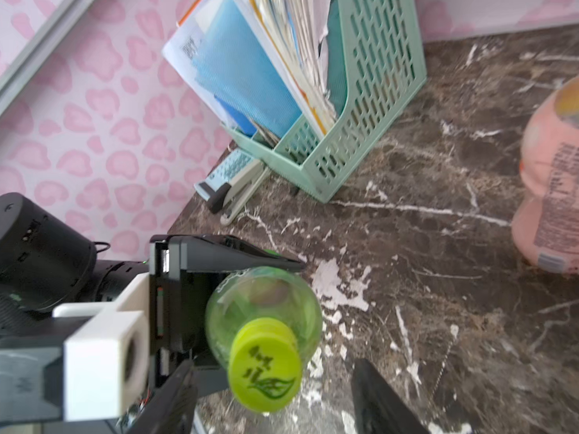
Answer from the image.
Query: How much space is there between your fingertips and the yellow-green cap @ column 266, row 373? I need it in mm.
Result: 7
